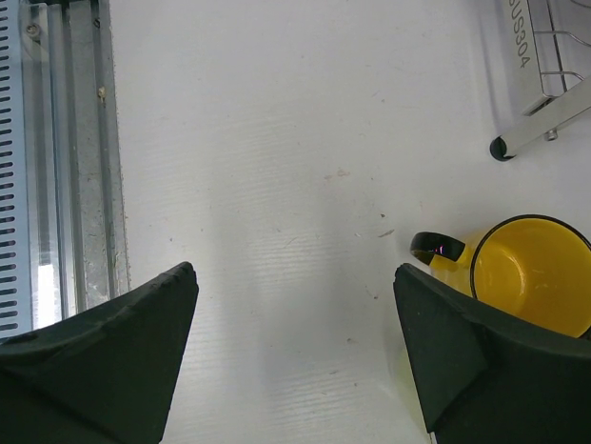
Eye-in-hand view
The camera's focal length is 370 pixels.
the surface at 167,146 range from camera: 34.9 cm
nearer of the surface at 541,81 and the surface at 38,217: The surface at 541,81
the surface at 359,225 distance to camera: 33.1 cm
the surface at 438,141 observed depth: 34.3 cm
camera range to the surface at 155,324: 10.7 cm
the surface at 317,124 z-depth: 34.8 cm
